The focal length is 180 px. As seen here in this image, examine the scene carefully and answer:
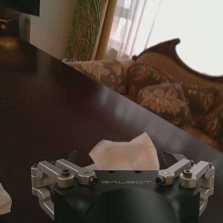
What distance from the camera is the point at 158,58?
5.147 feet

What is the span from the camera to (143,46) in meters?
2.29

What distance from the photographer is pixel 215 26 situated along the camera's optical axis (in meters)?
1.79

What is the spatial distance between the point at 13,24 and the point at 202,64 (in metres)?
2.13

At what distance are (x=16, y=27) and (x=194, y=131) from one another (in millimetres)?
2179

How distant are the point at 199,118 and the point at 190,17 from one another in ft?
4.05

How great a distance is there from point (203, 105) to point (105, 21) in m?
1.81

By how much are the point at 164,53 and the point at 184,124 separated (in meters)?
0.72

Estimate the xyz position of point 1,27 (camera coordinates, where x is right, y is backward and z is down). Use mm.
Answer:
(-1148, -1889, -878)

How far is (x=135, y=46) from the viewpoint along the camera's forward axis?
2363 millimetres

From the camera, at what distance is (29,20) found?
2225 millimetres

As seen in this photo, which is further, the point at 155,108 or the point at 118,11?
the point at 118,11

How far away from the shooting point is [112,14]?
2.39 meters

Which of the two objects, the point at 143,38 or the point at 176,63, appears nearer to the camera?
the point at 176,63

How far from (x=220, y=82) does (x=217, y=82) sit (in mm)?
18

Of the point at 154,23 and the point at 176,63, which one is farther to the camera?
the point at 154,23

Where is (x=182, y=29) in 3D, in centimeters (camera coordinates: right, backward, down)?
(77.0, -198.2, -89.2)

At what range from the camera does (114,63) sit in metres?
1.48

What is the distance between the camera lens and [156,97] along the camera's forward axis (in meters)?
1.24

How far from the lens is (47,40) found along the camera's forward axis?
2523 mm

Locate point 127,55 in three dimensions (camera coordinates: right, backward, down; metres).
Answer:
(0.220, -2.497, -0.767)
